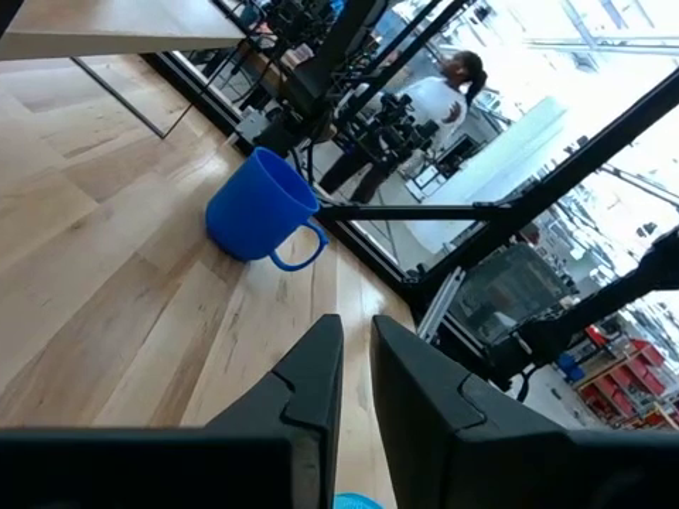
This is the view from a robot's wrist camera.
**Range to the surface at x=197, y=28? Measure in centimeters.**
34.6 centimeters

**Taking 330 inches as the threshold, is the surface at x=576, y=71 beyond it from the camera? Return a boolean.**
false

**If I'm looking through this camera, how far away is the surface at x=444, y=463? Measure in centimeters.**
6.1 centimeters

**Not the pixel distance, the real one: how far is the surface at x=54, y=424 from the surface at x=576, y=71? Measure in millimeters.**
4944 millimeters

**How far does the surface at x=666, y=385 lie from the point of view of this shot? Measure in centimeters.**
386.6 centimeters

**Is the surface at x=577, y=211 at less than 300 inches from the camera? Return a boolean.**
true

